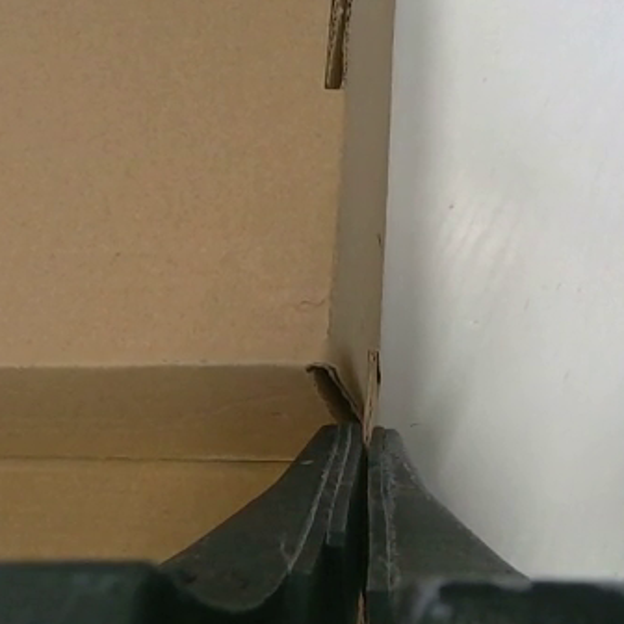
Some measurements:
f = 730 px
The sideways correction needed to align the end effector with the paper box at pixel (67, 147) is 63 millimeters to the left.
